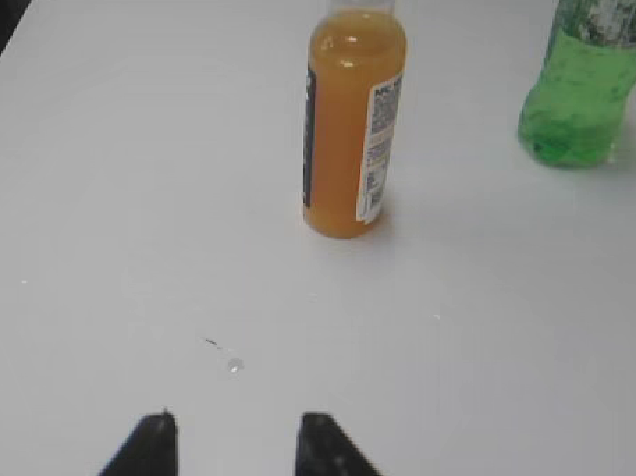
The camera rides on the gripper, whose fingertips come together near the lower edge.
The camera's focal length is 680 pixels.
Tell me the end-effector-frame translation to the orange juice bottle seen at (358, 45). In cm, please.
Right: 6 centimetres, then up: 6 centimetres, then forward: 26 centimetres.
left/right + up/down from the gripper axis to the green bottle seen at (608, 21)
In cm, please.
Right: 21 centimetres, then up: 7 centimetres.
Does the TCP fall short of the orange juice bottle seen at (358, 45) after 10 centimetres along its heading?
Yes.
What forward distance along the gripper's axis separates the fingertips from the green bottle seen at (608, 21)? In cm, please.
31 centimetres.
